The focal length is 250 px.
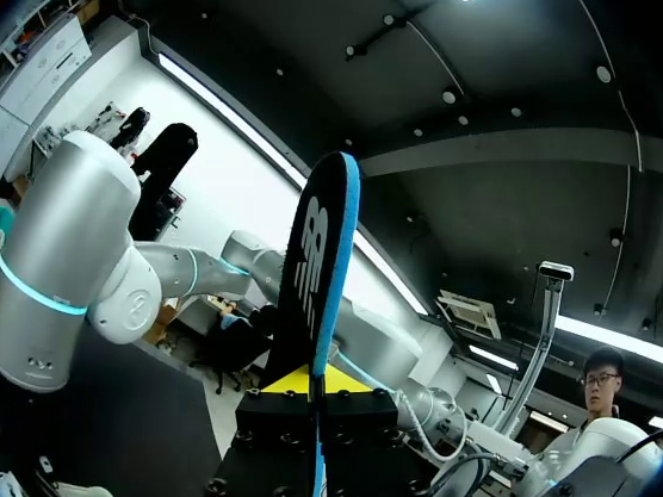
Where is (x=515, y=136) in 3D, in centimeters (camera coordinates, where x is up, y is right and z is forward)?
(80.1, 127.1, 126.4)

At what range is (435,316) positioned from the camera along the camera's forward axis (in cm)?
443.1

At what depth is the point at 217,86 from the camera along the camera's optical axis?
2.32 meters

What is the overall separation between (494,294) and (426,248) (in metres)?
1.44

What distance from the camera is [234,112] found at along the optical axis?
2500 mm

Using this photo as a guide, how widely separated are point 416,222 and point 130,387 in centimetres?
387.7

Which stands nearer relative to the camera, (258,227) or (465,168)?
(465,168)

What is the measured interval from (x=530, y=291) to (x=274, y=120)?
4.14 meters

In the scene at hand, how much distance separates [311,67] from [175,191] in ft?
6.91

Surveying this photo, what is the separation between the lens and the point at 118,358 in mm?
511

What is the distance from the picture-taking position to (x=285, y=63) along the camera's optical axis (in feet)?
8.06

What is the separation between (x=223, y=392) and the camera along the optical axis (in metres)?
2.17

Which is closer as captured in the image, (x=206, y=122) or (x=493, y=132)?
(x=493, y=132)

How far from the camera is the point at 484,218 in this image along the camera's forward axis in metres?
2.63

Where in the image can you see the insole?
(323,252)

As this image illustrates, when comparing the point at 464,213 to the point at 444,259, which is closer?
the point at 464,213

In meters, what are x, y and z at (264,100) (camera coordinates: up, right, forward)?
(1.868, -0.806, 2.680)

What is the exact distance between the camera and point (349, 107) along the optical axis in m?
2.66
